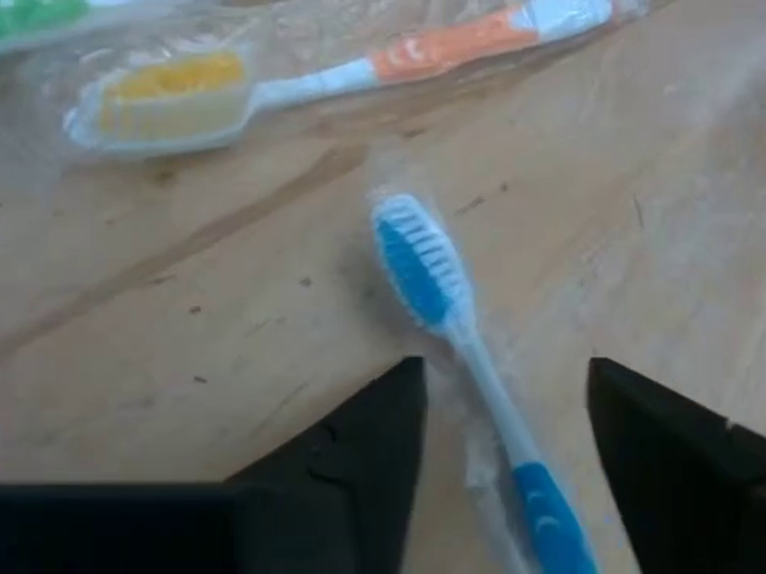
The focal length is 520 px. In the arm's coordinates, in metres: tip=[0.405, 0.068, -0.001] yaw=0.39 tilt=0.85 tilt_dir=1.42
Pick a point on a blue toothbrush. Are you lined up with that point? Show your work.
Blue toothbrush: pixel (452, 319)
Where the gripper would land if lowered straight down: (504, 377)
Error right in the picture: about -0.017 m
Error up in the picture: about 0.009 m
Picture right, in the arm's axes = (cos(yaw), sin(yaw)) = (cos(0.39), sin(0.39)) = (0.925, 0.380)
Picture up, in the arm's axes = (-sin(yaw), cos(yaw)) = (-0.380, 0.925)
Move = error right * picture right + error up * picture up = -0.017 * (0.925, 0.380) + 0.009 * (-0.380, 0.925) = (-0.019, 0.002) m
New position = tip + move = (0.405, 0.068) + (-0.019, 0.002) = (0.386, 0.070) m
Length of the move = sqrt((-0.019)^2 + 0.002^2) = 0.019 m
Lined up (within 0.02 m)? 0.019 < 0.02, so yes
